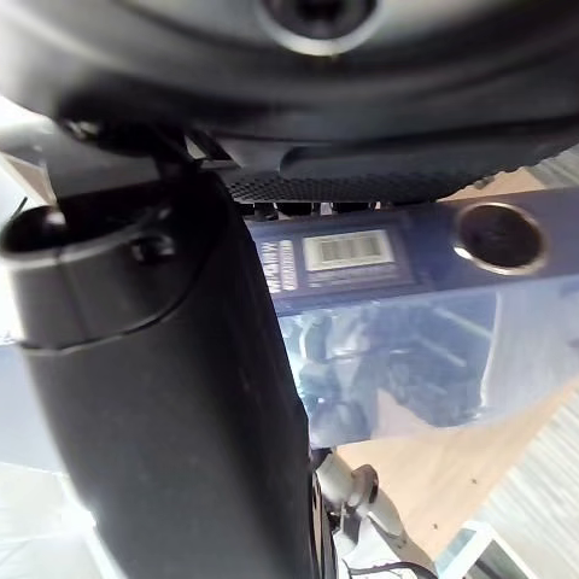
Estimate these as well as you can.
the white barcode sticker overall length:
2.6 centimeters
